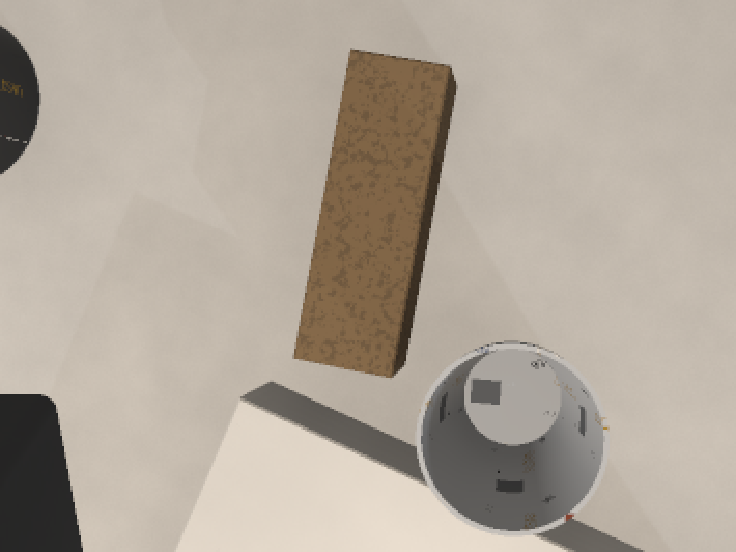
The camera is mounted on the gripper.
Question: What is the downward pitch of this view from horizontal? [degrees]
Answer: 81

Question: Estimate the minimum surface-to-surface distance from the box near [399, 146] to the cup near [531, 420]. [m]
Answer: 0.020

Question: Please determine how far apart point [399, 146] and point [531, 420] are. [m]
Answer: 0.121

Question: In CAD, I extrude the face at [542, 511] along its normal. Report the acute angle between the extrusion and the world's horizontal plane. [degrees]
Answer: 4

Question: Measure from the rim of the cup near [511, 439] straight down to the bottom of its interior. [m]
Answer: 0.088

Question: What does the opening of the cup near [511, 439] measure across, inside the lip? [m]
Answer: 0.055

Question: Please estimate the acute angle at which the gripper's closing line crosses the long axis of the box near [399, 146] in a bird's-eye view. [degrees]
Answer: 78

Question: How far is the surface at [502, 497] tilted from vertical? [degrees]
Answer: 5

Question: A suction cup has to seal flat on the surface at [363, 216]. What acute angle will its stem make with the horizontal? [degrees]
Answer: 90

